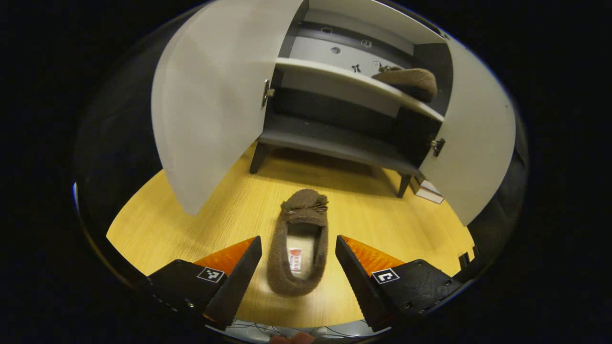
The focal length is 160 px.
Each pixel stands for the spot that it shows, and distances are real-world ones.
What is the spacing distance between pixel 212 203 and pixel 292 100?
458 mm

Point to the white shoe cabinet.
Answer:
[334,66]

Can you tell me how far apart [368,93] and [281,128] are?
350 millimetres

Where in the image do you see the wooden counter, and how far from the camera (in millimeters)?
(229,214), 273 millimeters

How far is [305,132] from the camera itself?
38.5cm

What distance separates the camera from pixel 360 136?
483 millimetres

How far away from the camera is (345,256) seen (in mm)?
113

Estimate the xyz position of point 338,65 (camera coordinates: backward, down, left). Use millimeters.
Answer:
(-426, -469, -129)

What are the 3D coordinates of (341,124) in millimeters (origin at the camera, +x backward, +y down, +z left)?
(-552, -218, -144)

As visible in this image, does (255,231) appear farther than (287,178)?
No

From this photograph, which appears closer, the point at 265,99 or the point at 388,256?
the point at 388,256

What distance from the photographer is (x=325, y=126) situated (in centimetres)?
48.4

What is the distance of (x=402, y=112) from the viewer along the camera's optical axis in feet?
1.499

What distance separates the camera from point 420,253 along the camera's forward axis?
0.247 meters

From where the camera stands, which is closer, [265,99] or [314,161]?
[265,99]

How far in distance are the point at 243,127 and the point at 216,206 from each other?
19.6cm

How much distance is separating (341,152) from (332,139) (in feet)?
0.253

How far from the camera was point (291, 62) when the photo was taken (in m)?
0.223

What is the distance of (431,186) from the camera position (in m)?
0.419
